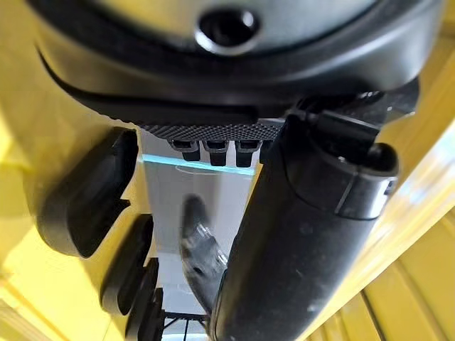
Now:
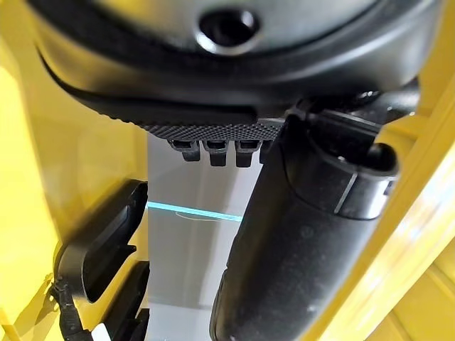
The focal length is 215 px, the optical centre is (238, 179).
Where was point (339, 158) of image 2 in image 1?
on the gripper
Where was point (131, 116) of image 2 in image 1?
on the gripper
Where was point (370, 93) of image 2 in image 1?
on the gripper
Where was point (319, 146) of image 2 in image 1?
on the gripper
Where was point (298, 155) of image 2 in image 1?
on the gripper
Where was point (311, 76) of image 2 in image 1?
on the gripper
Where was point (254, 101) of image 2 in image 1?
on the gripper
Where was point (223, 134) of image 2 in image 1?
on the gripper
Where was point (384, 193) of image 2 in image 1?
on the gripper
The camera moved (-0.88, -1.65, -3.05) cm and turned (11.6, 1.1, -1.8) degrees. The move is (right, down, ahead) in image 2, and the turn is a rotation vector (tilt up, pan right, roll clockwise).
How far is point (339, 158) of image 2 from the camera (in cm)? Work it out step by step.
Match in image 1: it moves with the camera, so can't triangulate
Depth ≈ 6.2 cm
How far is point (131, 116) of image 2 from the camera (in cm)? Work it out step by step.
Match in image 1: it moves with the camera, so can't triangulate
Depth ≈ 7.5 cm
